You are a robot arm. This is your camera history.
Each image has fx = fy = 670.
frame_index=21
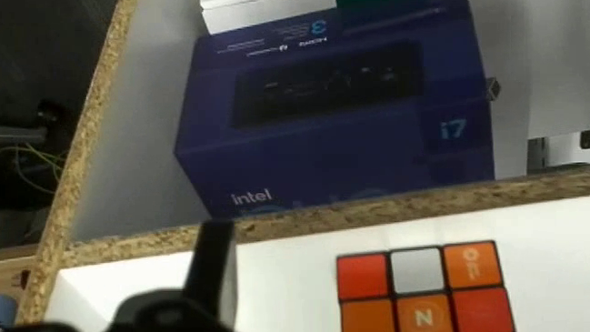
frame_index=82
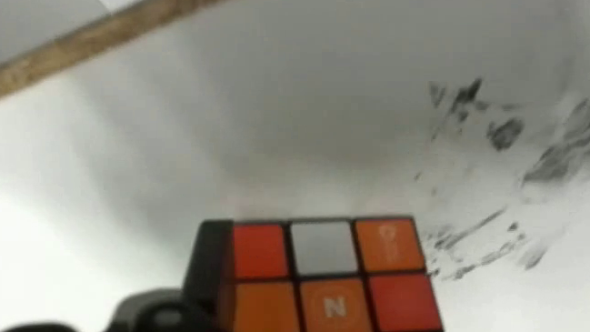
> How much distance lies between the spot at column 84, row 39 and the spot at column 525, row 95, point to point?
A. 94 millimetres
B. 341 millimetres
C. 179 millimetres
A
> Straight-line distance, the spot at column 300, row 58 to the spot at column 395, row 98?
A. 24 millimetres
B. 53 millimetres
A
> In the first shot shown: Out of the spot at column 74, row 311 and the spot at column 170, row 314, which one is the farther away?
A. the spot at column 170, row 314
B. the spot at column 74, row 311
B
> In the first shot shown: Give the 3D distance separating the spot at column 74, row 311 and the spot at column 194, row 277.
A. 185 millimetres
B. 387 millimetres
A
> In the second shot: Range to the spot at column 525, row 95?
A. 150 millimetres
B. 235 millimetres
A
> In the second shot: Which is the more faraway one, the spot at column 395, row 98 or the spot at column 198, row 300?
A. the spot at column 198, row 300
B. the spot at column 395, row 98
B
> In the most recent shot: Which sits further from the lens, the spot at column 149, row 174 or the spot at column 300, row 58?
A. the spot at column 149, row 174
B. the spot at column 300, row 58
A
